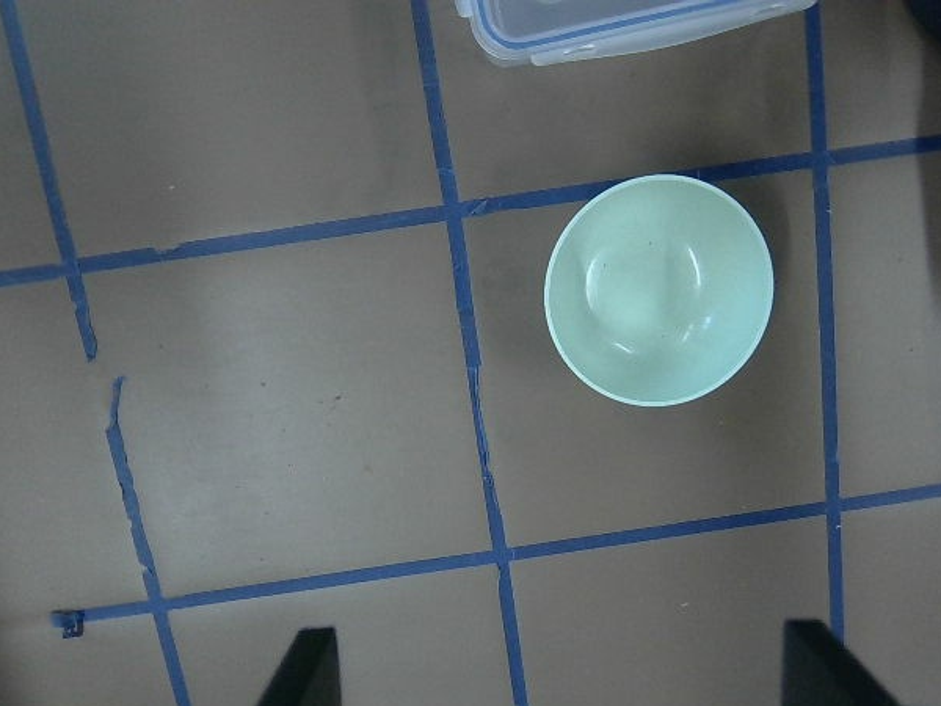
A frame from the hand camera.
The gap from the gripper tips to the green bowl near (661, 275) is around 356 millimetres.
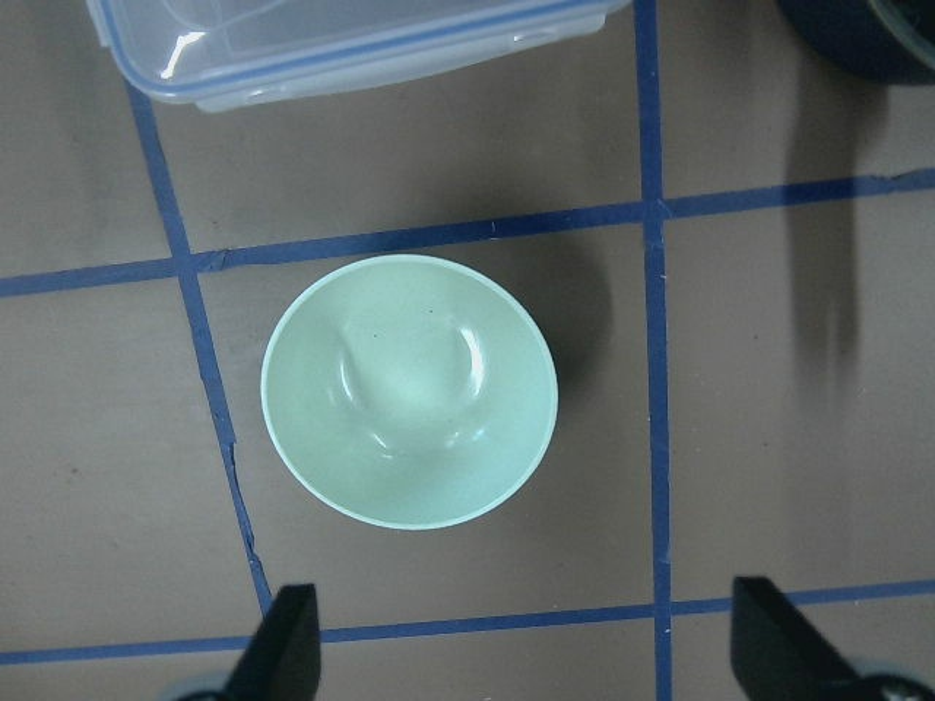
The gap from the gripper tips to the green bowl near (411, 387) is around 214 millimetres.
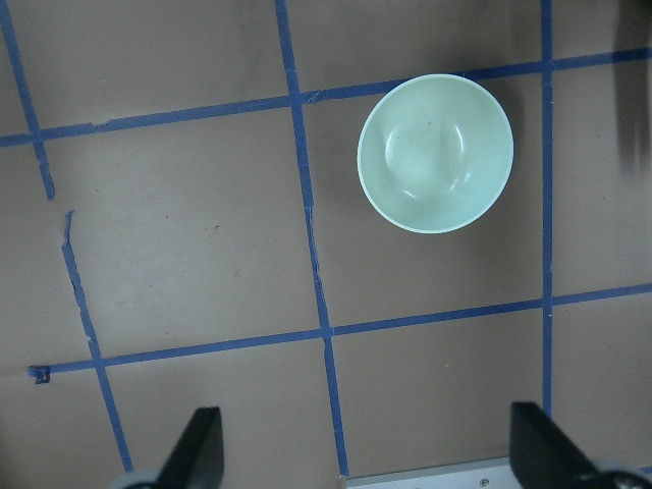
The gap from the gripper tips to the green bowl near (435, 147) is around 348 millimetres.
